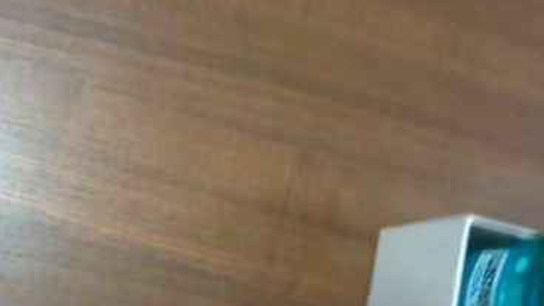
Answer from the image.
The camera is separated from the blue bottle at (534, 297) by 9.2 inches.
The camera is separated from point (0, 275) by 11.4 inches.
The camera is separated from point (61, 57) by 13.1 inches.
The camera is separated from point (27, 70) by 12.8 inches.
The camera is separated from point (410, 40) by 15.9 inches.
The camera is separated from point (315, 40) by 15.1 inches.
